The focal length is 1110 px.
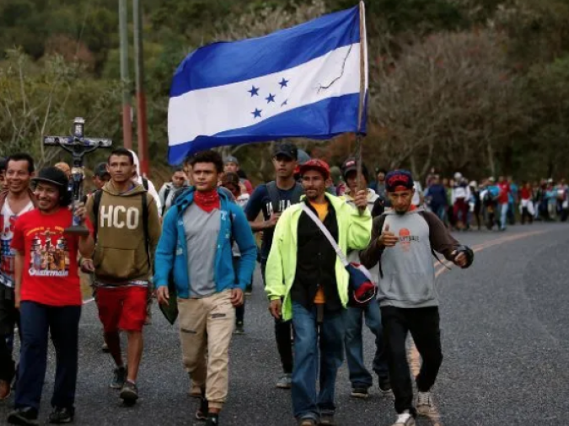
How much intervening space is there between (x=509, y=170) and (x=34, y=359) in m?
56.7

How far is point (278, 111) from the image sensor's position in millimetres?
10094

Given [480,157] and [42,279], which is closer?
[42,279]

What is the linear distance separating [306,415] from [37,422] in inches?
70.6

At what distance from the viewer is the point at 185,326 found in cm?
766

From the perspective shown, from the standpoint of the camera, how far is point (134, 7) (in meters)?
22.9

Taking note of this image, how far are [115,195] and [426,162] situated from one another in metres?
42.3

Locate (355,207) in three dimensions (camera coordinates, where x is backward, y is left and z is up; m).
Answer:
(-7.91, -0.50, 0.04)

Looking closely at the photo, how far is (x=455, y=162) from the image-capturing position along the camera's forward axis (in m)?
54.1

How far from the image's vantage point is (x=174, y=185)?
1304 centimetres

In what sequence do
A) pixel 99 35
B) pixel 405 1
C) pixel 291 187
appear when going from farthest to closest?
1. pixel 99 35
2. pixel 405 1
3. pixel 291 187

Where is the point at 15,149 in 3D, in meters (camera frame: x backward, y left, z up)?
(-22.23, 5.41, 1.28)

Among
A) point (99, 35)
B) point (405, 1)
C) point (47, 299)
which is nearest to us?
point (47, 299)

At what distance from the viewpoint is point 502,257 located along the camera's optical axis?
23.2 metres

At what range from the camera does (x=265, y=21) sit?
141 ft

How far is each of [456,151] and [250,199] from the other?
45319 millimetres

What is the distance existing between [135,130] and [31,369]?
29.6 metres

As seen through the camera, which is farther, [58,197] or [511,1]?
[511,1]

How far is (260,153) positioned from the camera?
1673 inches

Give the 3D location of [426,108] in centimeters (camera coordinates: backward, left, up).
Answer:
(-4876, -621, 461)

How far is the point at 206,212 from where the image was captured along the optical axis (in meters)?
7.69

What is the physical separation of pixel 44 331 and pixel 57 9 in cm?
5889

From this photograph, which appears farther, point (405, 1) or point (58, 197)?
point (405, 1)
